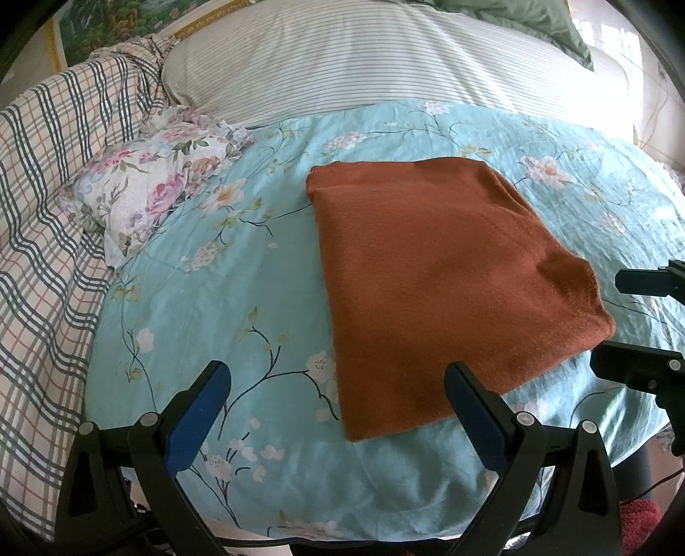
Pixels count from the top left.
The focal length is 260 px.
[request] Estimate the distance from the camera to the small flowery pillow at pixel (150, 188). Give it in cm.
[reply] 39.4 cm
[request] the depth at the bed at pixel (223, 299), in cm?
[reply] 27.0 cm
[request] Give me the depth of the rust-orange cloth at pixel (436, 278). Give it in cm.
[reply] 20.2 cm
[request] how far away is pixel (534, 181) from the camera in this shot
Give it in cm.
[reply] 31.9 cm
